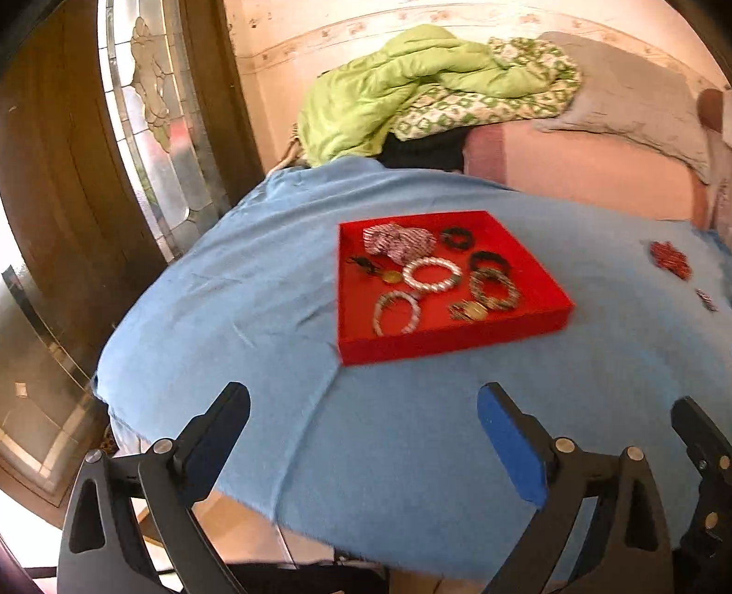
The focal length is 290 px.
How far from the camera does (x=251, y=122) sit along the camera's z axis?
97.7 cm

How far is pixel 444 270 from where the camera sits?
0.346m

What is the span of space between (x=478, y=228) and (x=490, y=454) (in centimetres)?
35.0

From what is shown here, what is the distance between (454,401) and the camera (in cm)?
21.1

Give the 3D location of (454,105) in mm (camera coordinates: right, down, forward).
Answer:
(224, -484, 578)

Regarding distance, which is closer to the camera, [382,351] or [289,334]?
[382,351]

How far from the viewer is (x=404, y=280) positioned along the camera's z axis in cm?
33.8

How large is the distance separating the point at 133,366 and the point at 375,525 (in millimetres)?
353

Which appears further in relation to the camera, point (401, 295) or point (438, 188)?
point (438, 188)

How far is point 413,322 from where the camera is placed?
279 millimetres

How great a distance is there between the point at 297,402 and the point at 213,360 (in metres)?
0.120

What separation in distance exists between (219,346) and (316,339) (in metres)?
0.117

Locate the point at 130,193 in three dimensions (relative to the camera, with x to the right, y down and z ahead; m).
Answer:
(-0.708, -0.319, 0.599)

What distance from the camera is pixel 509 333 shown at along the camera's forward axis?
0.794 ft

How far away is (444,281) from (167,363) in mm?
351

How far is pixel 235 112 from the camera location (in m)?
0.893

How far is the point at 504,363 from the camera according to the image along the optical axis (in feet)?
0.759

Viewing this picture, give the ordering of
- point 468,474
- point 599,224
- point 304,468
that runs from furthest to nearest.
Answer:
point 599,224
point 304,468
point 468,474

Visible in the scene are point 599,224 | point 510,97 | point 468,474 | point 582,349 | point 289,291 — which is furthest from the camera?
point 510,97

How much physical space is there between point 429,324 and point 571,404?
0.524ft

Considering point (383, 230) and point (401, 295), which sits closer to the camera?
point (401, 295)

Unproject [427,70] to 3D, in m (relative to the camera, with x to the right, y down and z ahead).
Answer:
(0.159, -0.588, 0.555)

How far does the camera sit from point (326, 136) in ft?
2.233
